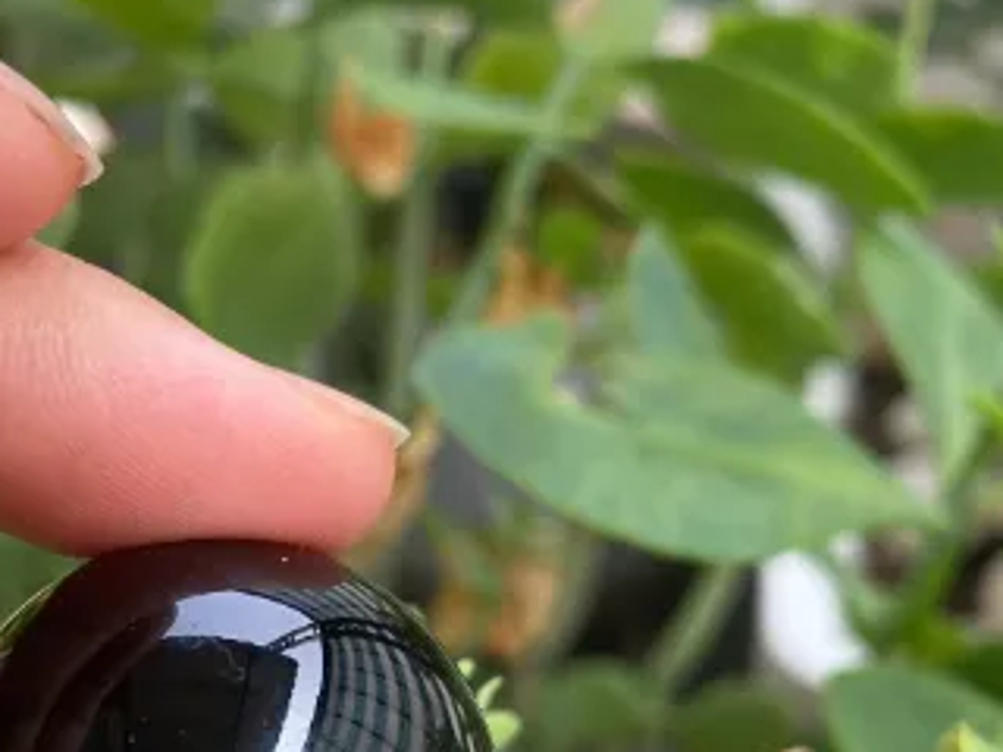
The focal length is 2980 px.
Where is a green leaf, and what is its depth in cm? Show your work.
Pixel: (662, 449)
Endpoints: (418, 380), (926, 518)
Span in the image = √((926 − 418)² + (518 − 380)²) = 526 px
True span ≈ 4.2 cm
Depth = focal length × true span ÷ span in the image = 2980 × 4.2 ÷ 526 = 23.8 cm
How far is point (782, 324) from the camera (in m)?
0.281
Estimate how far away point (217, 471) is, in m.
0.203
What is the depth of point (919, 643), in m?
0.256
